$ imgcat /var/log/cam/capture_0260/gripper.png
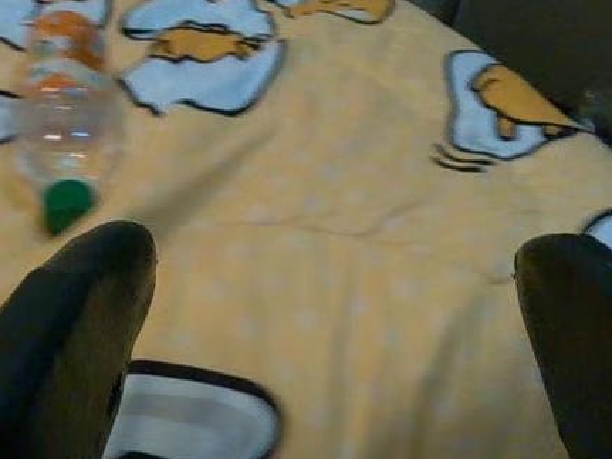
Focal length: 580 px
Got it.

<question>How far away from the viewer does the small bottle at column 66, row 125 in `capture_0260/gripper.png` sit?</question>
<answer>About 325 millimetres</answer>
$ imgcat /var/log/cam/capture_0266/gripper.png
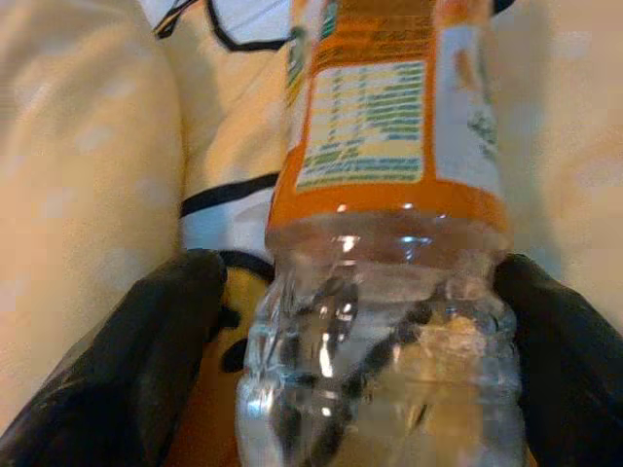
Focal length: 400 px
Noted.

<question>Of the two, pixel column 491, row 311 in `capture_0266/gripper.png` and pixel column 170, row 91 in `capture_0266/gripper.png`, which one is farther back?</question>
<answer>Pixel column 170, row 91 in `capture_0266/gripper.png`</answer>
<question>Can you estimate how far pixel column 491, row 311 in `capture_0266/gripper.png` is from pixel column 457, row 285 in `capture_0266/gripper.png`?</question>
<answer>About 8 millimetres</answer>
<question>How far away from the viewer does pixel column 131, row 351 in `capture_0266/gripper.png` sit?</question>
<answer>About 62 millimetres</answer>
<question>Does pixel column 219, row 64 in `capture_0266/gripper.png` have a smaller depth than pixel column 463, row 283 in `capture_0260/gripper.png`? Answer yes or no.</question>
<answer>Yes</answer>
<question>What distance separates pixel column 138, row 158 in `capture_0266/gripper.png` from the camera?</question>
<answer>About 118 millimetres</answer>
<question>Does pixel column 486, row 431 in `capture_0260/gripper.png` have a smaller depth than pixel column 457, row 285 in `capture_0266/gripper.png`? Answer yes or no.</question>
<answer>No</answer>
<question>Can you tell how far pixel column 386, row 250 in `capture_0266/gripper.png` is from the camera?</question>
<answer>About 73 millimetres</answer>
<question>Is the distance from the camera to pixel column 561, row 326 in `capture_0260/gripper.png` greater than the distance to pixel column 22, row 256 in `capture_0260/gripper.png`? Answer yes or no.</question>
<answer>No</answer>
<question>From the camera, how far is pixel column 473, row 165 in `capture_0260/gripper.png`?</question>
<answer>About 384 millimetres</answer>
